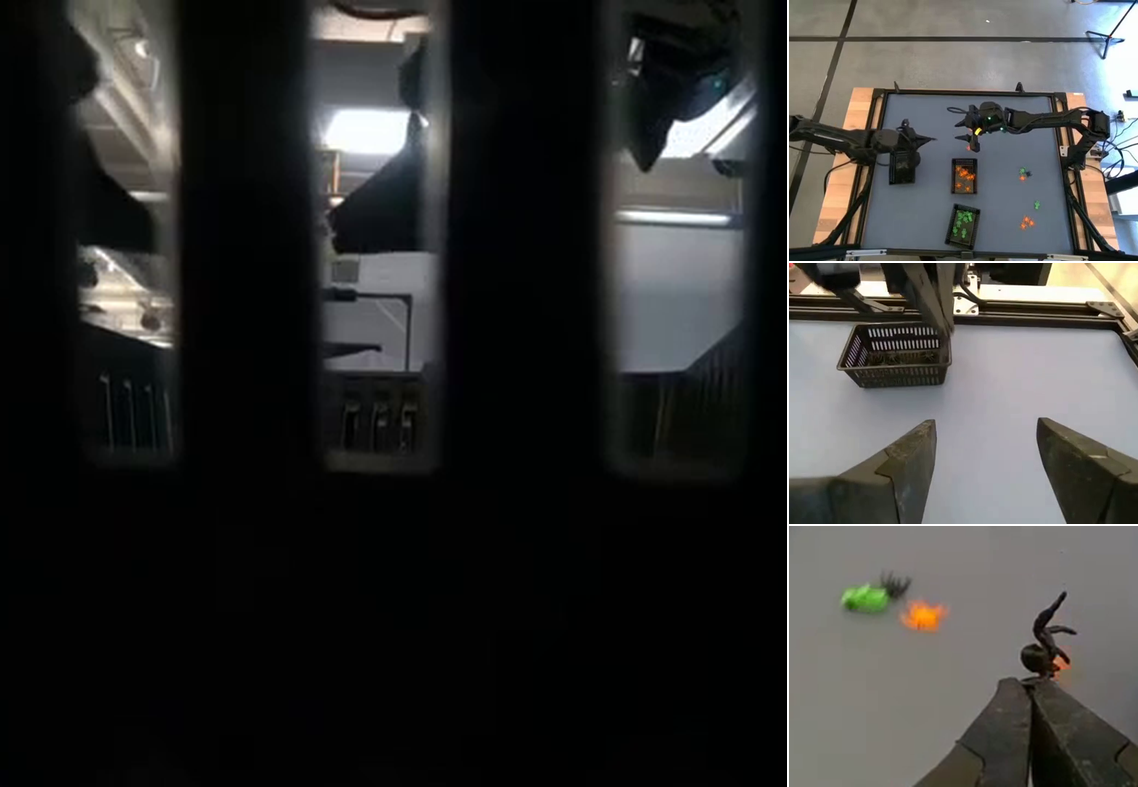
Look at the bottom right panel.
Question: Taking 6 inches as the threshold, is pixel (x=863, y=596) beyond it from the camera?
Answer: Yes.

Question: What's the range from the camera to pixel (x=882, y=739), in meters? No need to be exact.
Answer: 0.30

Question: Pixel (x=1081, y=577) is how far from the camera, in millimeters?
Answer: 396

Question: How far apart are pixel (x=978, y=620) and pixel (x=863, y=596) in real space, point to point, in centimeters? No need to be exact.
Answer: 9

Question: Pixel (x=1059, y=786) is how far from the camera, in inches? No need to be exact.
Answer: 3

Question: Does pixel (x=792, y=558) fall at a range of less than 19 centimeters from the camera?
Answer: No.

